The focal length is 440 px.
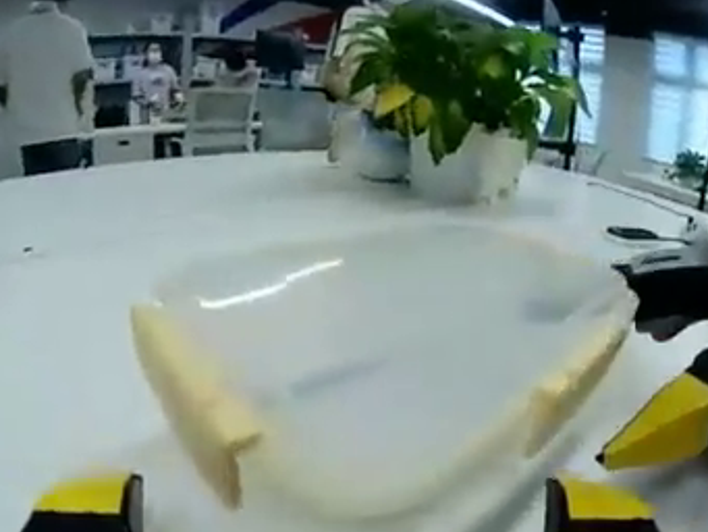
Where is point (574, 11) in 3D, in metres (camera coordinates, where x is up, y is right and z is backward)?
(3.417, 2.947, -4.600)

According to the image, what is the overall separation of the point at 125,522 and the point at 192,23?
240.30 inches

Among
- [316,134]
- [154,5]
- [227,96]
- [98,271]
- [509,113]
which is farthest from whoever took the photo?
[154,5]

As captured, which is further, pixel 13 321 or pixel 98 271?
pixel 98 271

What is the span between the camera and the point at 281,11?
540.5cm

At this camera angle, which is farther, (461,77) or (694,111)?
(694,111)

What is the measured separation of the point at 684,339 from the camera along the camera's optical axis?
27.0cm

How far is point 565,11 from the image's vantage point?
4.539 metres

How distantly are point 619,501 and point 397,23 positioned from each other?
651 mm

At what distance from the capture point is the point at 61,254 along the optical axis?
1.100 ft

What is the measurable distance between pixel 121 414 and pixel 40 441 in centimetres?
4.1

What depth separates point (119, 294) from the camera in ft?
0.901

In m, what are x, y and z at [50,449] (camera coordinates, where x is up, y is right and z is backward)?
(-0.074, -0.123, -0.135)

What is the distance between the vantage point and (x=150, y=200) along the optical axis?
54.8cm

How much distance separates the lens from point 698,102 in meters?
3.753

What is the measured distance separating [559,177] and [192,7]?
17.878 feet

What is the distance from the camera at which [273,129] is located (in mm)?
2978

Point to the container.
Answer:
(385, 366)
